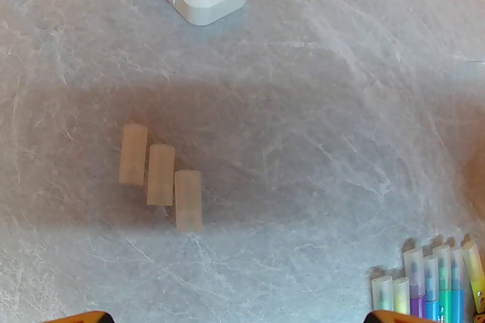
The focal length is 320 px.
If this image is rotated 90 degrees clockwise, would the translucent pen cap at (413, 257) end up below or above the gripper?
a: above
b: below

b

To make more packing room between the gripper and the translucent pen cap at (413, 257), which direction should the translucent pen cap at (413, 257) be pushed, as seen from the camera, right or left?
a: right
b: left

a

